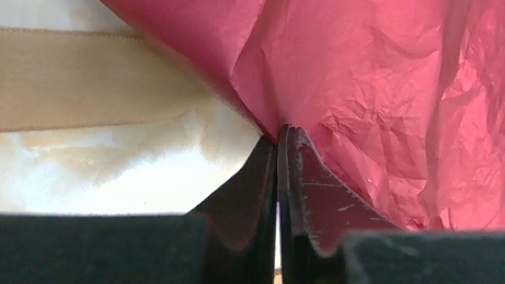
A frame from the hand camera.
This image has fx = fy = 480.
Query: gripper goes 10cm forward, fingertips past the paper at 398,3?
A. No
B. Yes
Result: B
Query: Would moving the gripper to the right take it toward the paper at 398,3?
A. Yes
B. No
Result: A
